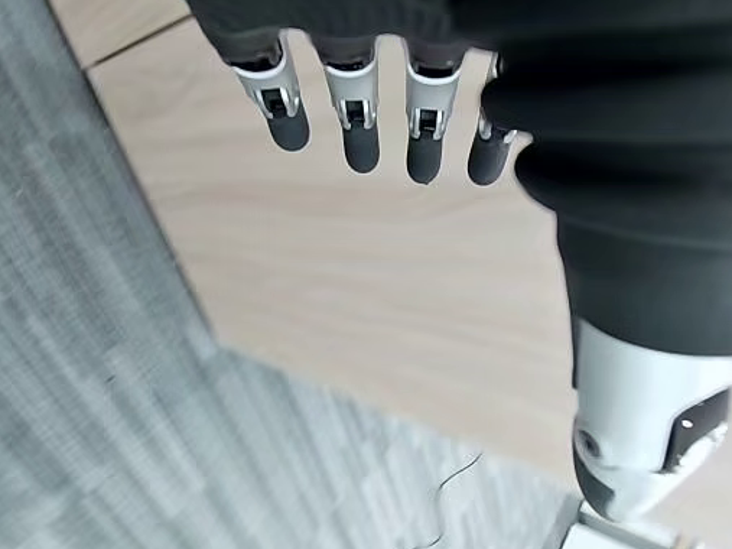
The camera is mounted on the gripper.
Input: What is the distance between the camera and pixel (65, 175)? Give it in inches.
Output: Estimated at 24 inches.
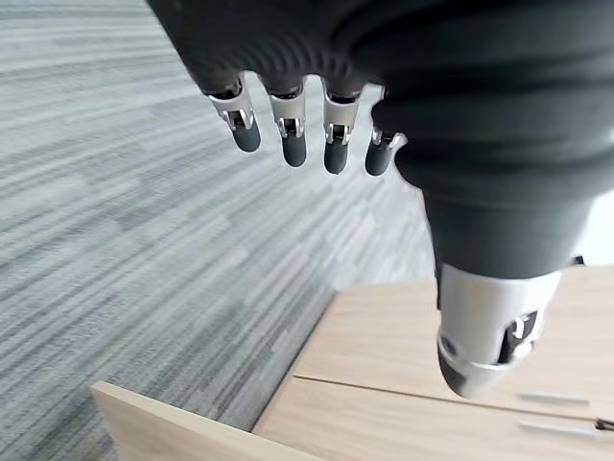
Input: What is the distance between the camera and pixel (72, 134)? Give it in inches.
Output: Estimated at 23 inches.
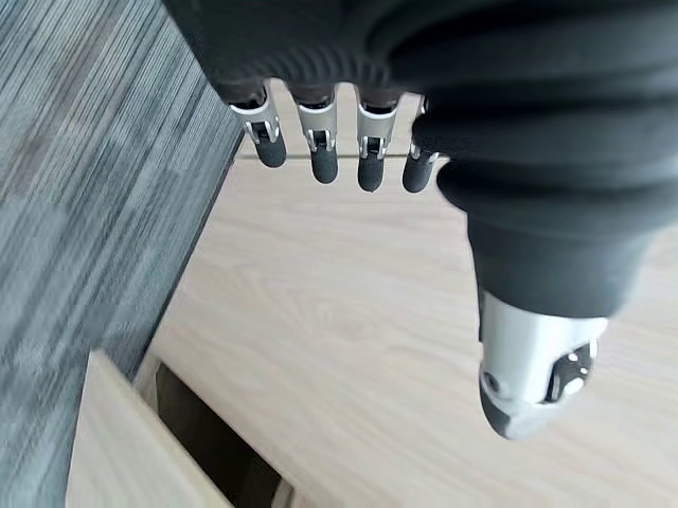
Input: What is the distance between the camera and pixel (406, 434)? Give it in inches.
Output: Estimated at 12 inches.
